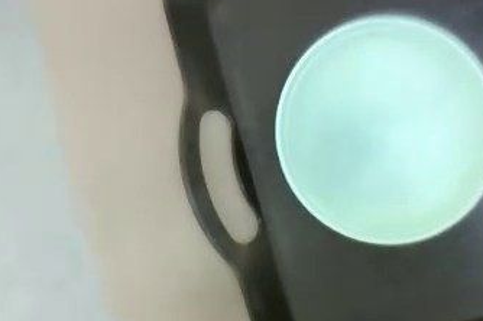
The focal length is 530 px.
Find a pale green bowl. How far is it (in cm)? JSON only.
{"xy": [386, 112], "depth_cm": 30.2}
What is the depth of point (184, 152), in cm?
30.6
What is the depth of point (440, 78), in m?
0.289
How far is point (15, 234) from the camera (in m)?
1.419
